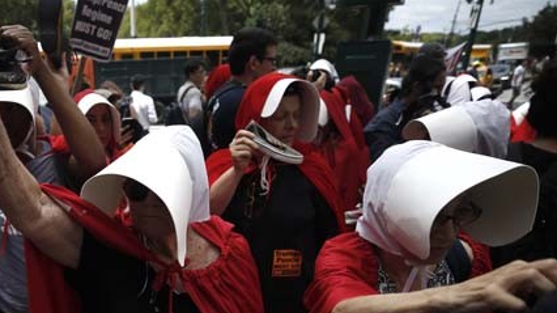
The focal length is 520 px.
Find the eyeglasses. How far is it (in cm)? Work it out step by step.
Location: (460, 215)
Endpoints: (433, 221), (481, 210)
Span in pixels = sqrt((481 - 433)**2 + (221 - 210)**2) = 49 px
Real span ~ 10.7 cm
Depth = focal length * real span / span in pixels = 520 * 10.7 / 49 = 113.6 cm
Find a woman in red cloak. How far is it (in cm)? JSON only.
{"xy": [277, 204], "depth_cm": 162.4}
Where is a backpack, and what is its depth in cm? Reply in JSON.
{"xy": [551, 212], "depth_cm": 173.2}
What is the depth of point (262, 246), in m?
1.591
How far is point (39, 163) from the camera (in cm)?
149.7
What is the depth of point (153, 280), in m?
1.161
